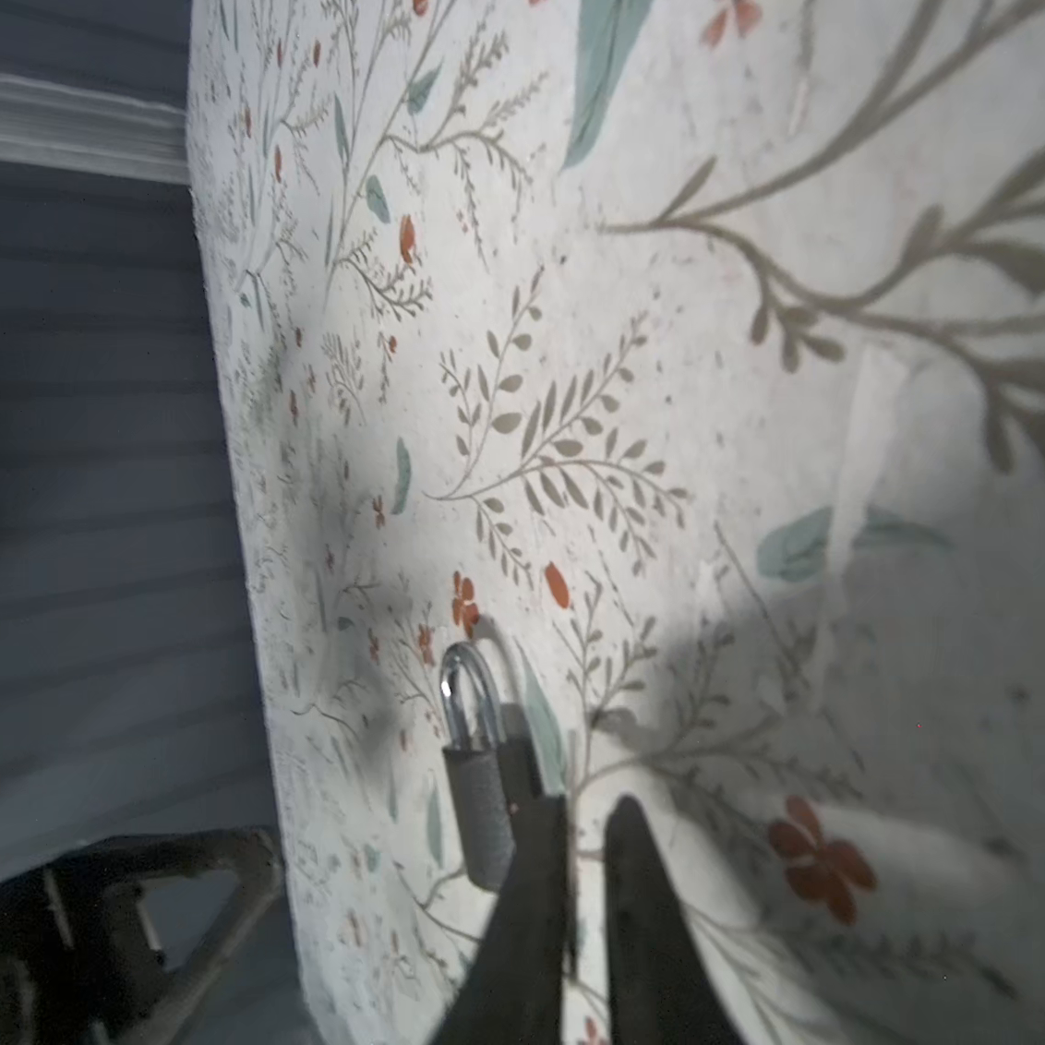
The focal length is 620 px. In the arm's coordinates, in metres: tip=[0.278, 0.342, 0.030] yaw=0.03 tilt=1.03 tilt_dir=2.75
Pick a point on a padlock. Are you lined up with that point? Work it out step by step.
Padlock: pixel (493, 774)
Spot straight below the gripper: (662, 794)
Error right in the picture ≈ -0.043 m
Error up in the picture ≈ -0.014 m, ignoring height (the point only appears above the landing spot because of the viewpoint)
Picture right, in the arm's axes = (cos(yaw), sin(yaw)) = (cos(0.03), sin(0.03)) = (1.000, 0.030)
Picture up, in the arm's axes = (-sin(yaw), cos(yaw)) = (-0.030, 1.000)
Move = error right × picture right + error up × picture up = -0.043 × (1.000, 0.030) + (-0.014) × (-0.030, 1.000) = (-0.043, -0.015) m
New position = tip + move = (0.278, 0.342) + (-0.043, -0.015) = (0.235, 0.327) m
Distance to move = √((-0.043)² + (-0.015)²) = 0.046 m
Lined up (within 0.02 m)? 0.046 ≥ 0.02, so no
